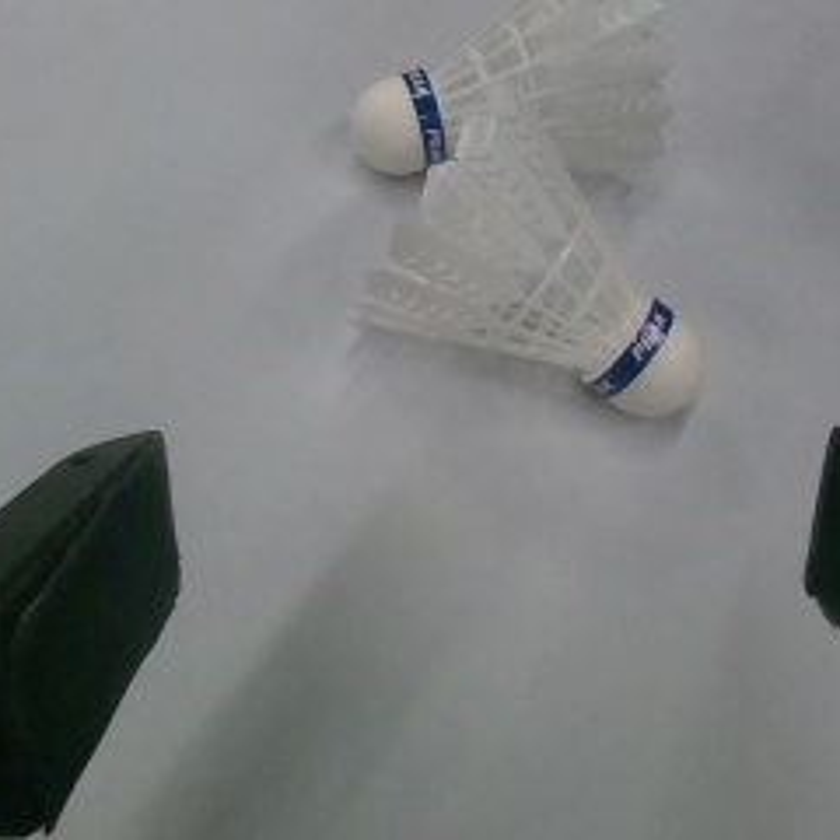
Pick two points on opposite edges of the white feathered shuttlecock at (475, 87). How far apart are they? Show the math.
Physical size ~ 7.5 cm
Endpoints: (372, 87), (659, 87)
Apparent size = 659 - 372 = 287 px
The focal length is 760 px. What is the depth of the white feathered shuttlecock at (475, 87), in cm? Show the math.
Depth = focal length * physical size / apparent size = 760 * 7.5 / 287 = 19.9 cm
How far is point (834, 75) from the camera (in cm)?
28.2
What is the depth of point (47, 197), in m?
0.195
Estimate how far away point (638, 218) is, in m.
0.226
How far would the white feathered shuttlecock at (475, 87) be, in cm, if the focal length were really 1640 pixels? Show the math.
Depth = focal length * physical size / apparent size = 1640 * 7.5 / 287 = 42.9 cm
